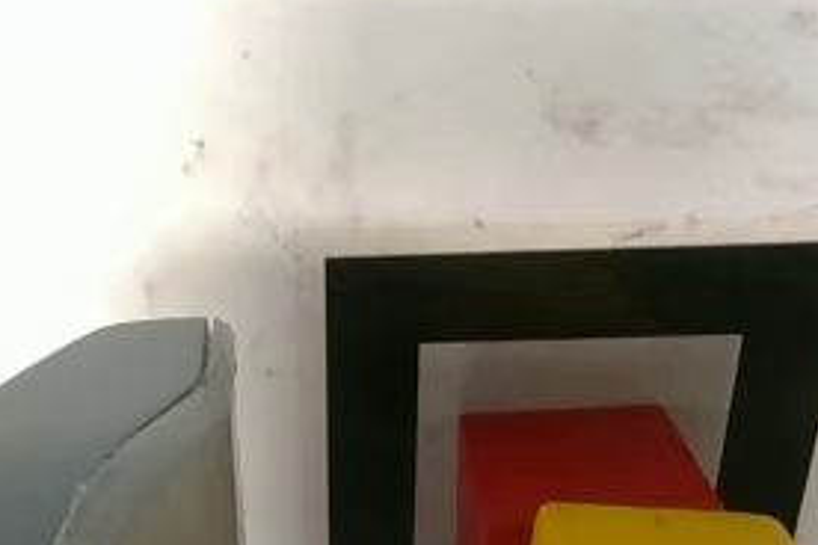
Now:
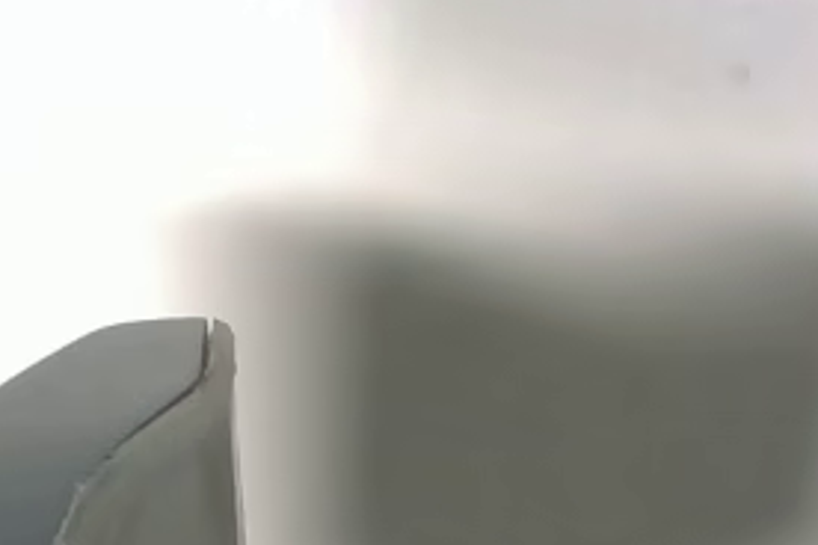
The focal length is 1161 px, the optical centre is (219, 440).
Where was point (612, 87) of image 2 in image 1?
out of view
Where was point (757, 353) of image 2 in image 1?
out of view
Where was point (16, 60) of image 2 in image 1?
out of view
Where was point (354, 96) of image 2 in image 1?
out of view
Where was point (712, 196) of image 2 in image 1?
out of view
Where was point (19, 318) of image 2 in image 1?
out of view
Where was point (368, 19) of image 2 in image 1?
out of view
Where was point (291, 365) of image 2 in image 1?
out of view
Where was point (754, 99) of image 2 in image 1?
out of view
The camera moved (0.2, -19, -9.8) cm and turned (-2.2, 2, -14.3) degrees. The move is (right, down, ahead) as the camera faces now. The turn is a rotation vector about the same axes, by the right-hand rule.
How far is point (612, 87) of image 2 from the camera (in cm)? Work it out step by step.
Same point in image 1: out of view, so can't triangulate
Depth ≈ 18.3 cm
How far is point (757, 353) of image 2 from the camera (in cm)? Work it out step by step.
Same point in image 1: out of view, so can't triangulate
Depth ≈ 20.2 cm
